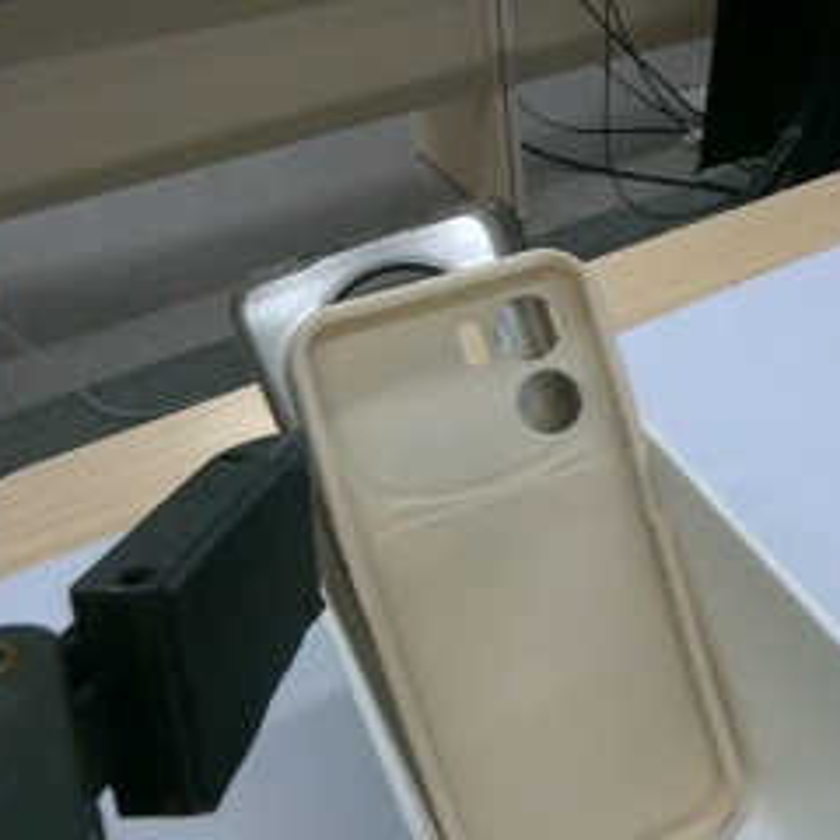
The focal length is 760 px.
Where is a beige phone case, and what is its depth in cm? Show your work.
Location: (477, 435)
Edge pixels: (365, 616), (663, 527)
Size in pixels = sqrt((663 - 365)**2 + (616 - 527)**2) = 311 px
Actual size ~ 8.2 cm
Distance from the camera = focal length * actual size / size in pixels = 760 * 8.2 / 311 = 20.0 cm
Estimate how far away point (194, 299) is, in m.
1.784
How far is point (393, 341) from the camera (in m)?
0.195
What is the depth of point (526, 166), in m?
2.076
